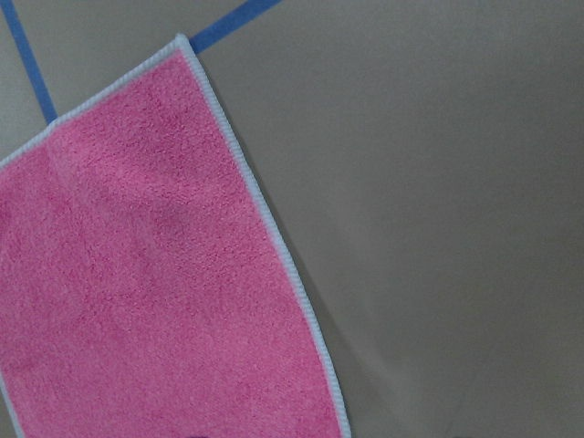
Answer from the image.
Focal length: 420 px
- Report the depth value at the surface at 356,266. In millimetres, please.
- 217 mm
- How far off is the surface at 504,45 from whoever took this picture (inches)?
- 7.5 in
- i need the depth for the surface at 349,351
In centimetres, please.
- 22.2 cm
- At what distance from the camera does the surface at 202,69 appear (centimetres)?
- 23.7 cm
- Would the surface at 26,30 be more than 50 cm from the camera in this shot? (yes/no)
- No
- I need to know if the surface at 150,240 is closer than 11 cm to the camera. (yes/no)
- No
